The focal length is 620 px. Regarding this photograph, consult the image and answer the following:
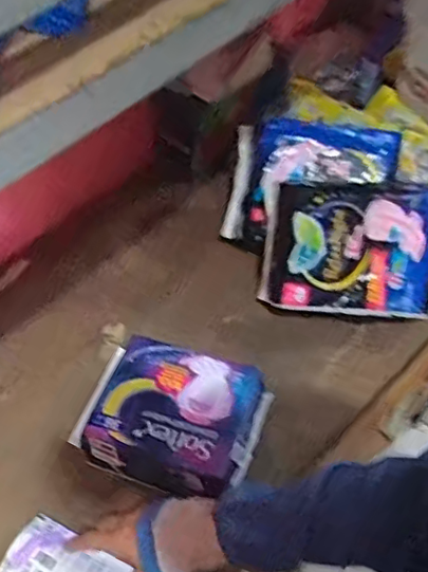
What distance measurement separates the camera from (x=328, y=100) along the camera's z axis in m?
0.971

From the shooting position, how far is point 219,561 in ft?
1.687

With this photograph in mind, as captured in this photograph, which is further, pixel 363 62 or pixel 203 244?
pixel 363 62

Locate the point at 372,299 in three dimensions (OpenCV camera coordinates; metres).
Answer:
(0.189, 0.023, 0.791)

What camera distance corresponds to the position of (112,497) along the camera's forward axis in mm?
639

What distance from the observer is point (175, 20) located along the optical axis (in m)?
0.440

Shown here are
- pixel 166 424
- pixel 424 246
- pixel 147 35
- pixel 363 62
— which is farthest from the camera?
pixel 363 62

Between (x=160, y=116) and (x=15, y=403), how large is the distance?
0.436 metres

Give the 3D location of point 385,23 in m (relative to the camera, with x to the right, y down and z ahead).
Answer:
(0.234, -0.357, 1.008)

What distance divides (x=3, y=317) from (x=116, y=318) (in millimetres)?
156

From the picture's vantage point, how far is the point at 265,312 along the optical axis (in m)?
0.836

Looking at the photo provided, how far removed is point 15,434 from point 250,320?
340mm

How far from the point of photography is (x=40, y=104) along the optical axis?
1.244ft

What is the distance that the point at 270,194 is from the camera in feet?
2.557

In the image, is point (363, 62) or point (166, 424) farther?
point (363, 62)

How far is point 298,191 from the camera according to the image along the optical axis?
77.6 cm

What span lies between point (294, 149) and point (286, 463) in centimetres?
40.1

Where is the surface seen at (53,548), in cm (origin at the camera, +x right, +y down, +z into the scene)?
(-16.3, 26.5, 58.3)

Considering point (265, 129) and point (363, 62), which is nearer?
point (265, 129)

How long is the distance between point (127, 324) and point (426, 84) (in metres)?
0.497

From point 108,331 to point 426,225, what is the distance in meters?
0.402

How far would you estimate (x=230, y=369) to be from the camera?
0.677 metres

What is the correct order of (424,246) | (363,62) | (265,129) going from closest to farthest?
1. (424,246)
2. (265,129)
3. (363,62)
